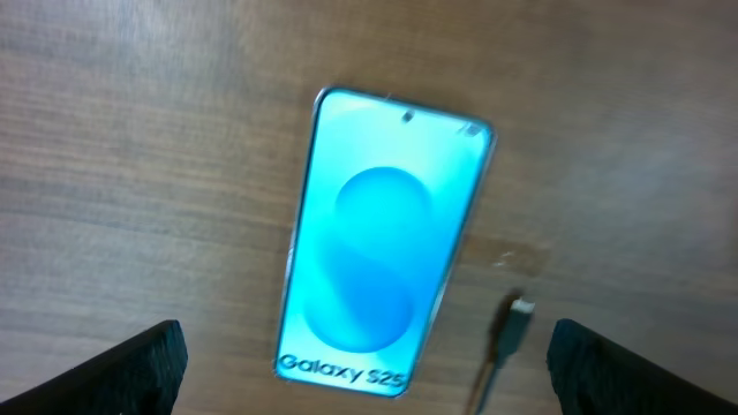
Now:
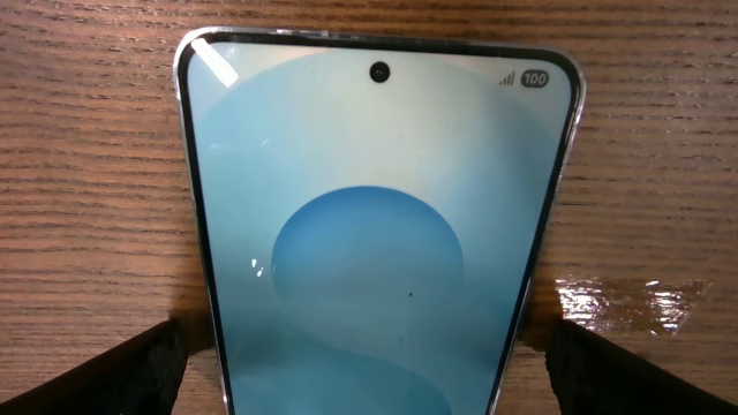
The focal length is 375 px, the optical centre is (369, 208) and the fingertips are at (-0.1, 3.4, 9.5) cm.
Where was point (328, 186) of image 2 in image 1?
[373, 167]
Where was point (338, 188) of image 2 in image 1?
[378, 169]
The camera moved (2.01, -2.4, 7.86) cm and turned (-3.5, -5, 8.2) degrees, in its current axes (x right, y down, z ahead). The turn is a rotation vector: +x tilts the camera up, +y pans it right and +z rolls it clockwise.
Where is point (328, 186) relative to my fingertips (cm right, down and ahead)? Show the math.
Same point in image 1: (373, 167)
Lens distortion: small
Without the rotation = (373, 167) rotated by (3.5, 5, -8.2) degrees = (398, 141)
Parallax in x = 398 - 328 = 70 px
Pixels from centre = 398 - 369 = 29 px
Depth = (focal length · move right - pixels from centre · move ahead) / parallax = (375 · 2.01 - 29 · 7.86) / 70 = (753.75 - 227.94) / 70 = 525.81 / 70 = 7.5 cm
Right of the camera = (x - centre x) · depth / focal length = (328 - 369) · 7.5 / 375 = -0.8 cm
Down from the camera = (y - centre y) · depth / focal length = (186 - 208) · 7.5 / 375 = -0.4 cm
From the fingertips = (right, down, depth) - fingertips = (-0.8, -0.4, 7.5) - (-0.1, 3.4, 9.5) = (-0.7, -3.8, -2.0) cm
Between the fingers? no
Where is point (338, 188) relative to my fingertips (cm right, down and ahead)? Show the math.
Same point in image 1: (378, 169)
Lens distortion: small
Without the rotation = (378, 169) rotated by (3.5, 5, -8.2) degrees = (404, 142)
Parallax in x = 404 - 338 = 66 px
Pixels from centre = 404 - 369 = 35 px
Depth = (focal length · move right - pixels from centre · move ahead) / parallax = (375 · 2.01 - 35 · 7.86) / 66 = (753.75 - 275.1) / 66 = 478.65 / 66 = 7.3 cm
Right of the camera = (x - centre x) · depth / focal length = (338 - 369) · 7.3 / 375 = -0.6 cm
Down from the camera = (y - centre y) · depth / focal length = (188 - 208) · 7.3 / 375 = -0.4 cm
From the fingertips = (right, down, depth) - fingertips = (-0.6, -0.4, 7.3) - (-0.1, 3.4, 9.5) = (-0.5, -3.8, -2.2) cm
Between the fingers? no
